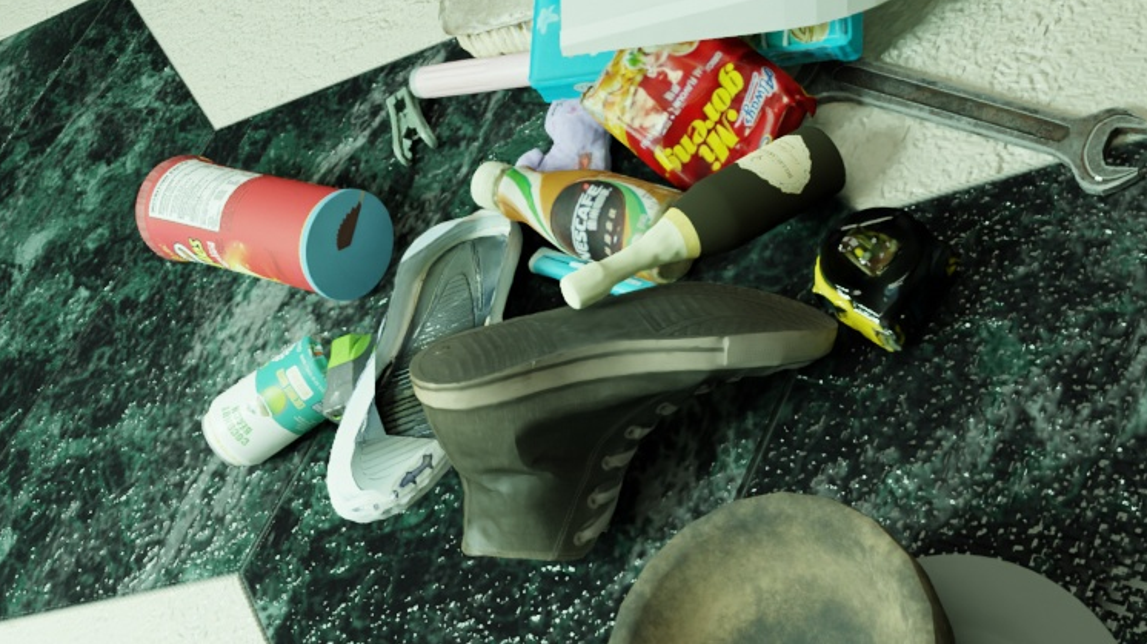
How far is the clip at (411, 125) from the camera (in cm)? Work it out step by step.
Edges: (405, 86), (434, 148)
Real span across the view: about 5.4 cm
Apparent span = sqrt((434 - 405)^2 + (148 - 86)^2) = 68 px
Focal length: about 1410 px
Distance from the camera = focal length * real span / apparent span = 1410 * 5.4 / 68 = 112.0 cm
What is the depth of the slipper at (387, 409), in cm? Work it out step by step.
Edges: (477, 211), (369, 522)
Real span across the view: about 21.1 cm
Apparent span = sqrt((477 - 369)^2 + (522 - 211)^2) = 329 px
Distance from the camera = focal length * real span / apparent span = 1410 * 21.1 / 329 = 90.4 cm
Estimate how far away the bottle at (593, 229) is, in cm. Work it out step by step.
Edges: (472, 177), (689, 267)
Real span across the view: about 15.2 cm
Apparent span = sqrt((689 - 472)^2 + (267 - 177)^2) = 235 px
Distance from the camera = focal length * real span / apparent span = 1410 * 15.2 / 235 = 91.2 cm
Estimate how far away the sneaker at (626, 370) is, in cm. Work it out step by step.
Edges: (432, 431), (835, 327)
Real span across the view: about 23.2 cm
Apparent span = sqrt((835 - 432)^2 + (431 - 327)^2) = 416 px
Distance from the camera = focal length * real span / apparent span = 1410 * 23.2 / 416 = 78.6 cm
